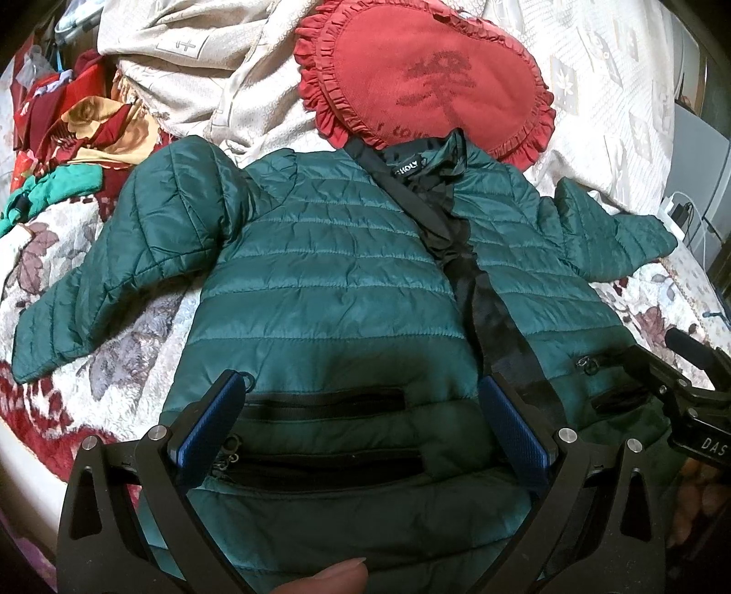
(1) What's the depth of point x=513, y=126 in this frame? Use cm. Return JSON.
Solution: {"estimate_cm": 35.3}
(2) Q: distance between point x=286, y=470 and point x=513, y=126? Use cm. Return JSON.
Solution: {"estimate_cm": 52.7}
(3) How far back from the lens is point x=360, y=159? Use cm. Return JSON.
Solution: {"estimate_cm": 36.7}
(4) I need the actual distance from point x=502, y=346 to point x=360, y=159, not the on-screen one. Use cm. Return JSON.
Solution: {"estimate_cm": 31.3}
